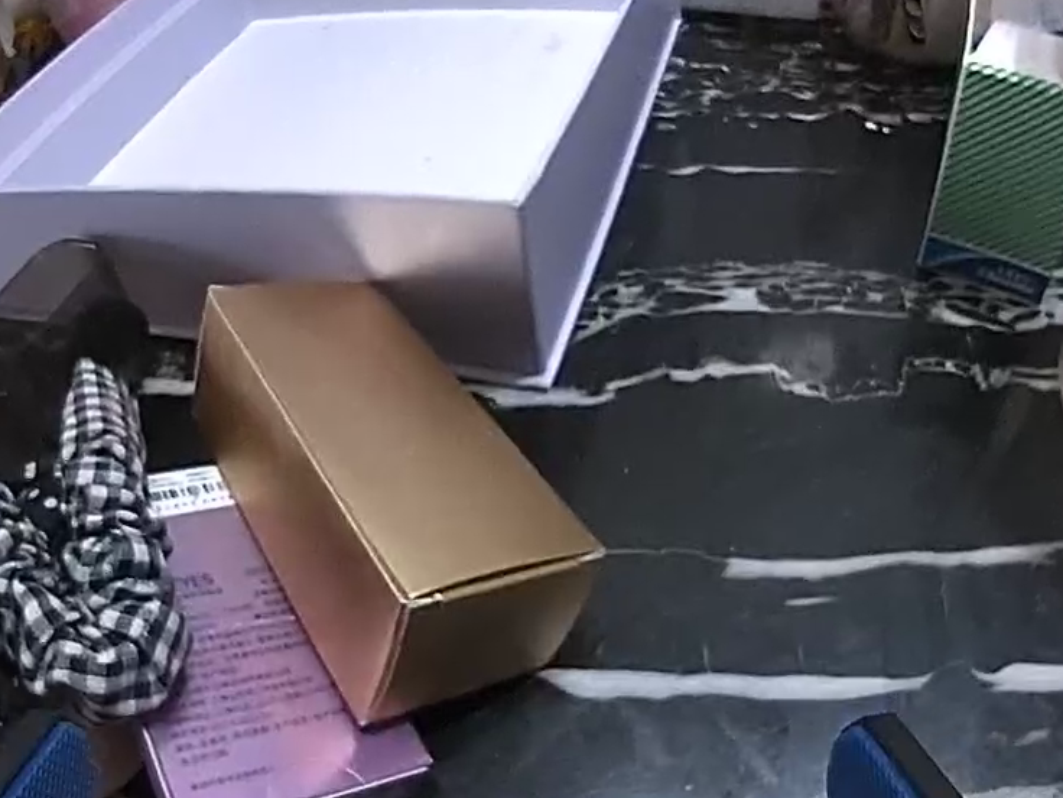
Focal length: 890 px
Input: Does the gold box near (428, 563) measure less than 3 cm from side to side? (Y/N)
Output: N
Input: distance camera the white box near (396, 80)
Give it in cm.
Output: 34.9
